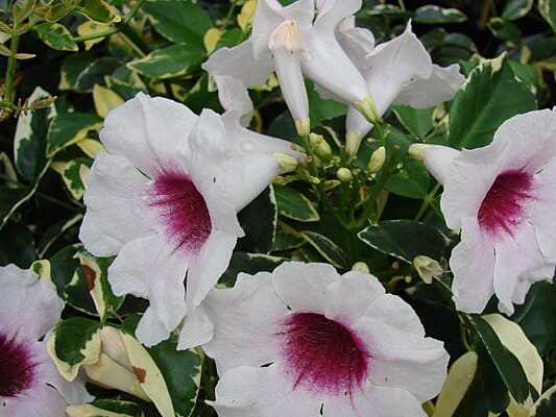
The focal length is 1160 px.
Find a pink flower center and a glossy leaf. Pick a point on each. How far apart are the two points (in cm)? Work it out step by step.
Pink flower center: pixel (322, 354), depth ~ 25.3 cm
Glossy leaf: pixel (486, 103), depth ~ 29.3 cm
Difference in the image plane ~ 7.3 cm
Depth difference = 29.3 - 25.3 = 4.0 cm
Straight-line distance = sqrt(difference in the image plane**2 + depth difference**2) = sqrt(7.3**2 + 4.0**2) = 8.3 cm
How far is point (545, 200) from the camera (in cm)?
25.0
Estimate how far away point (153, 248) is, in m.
0.249
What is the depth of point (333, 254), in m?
0.285
